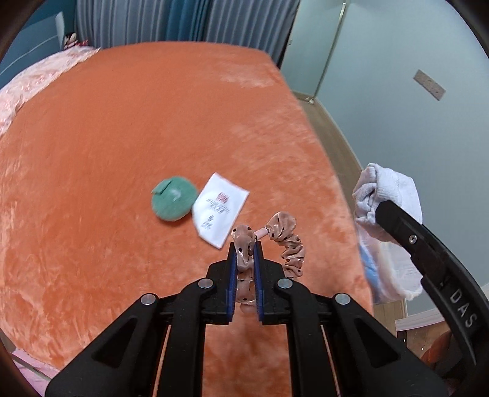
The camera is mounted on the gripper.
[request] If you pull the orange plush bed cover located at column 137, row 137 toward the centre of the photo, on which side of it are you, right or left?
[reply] Right
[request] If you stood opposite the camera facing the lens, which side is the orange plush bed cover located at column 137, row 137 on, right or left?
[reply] Right
